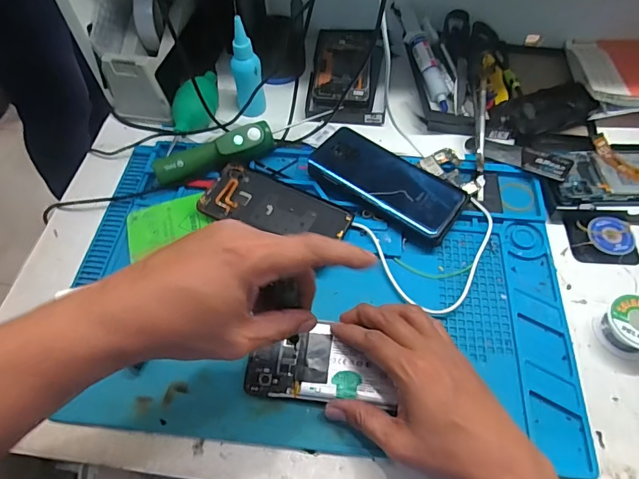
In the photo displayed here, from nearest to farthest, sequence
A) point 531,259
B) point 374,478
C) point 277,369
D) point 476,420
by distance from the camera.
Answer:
point 476,420, point 374,478, point 277,369, point 531,259

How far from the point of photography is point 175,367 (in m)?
0.385

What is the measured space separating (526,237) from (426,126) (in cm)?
19.1

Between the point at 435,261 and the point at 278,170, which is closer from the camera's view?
the point at 435,261

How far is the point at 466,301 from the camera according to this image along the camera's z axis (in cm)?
42.1

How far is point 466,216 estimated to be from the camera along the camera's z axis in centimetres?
46.8

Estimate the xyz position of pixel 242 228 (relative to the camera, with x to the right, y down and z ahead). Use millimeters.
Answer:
(-49, -7, 274)

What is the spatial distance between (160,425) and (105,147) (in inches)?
13.78

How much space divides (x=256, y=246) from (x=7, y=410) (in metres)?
0.161

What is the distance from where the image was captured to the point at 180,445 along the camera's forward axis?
357 mm

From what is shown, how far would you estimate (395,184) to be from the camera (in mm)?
460

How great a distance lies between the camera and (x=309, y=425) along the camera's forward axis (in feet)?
1.189

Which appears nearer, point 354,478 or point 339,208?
point 354,478

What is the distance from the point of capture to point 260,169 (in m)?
0.511

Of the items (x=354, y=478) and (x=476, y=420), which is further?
(x=354, y=478)

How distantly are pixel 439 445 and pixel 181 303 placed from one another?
7.86 inches

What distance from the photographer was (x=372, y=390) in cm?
36.8

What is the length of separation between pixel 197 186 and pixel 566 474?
1.464 feet

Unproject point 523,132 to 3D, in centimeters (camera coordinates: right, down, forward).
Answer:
(24.5, -12.9, 52.0)

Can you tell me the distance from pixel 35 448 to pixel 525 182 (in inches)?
21.47

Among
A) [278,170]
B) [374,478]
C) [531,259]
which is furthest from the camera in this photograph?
[278,170]

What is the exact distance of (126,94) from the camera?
21.26 inches

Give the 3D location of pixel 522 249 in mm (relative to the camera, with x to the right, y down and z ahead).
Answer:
(210, 10, 449)
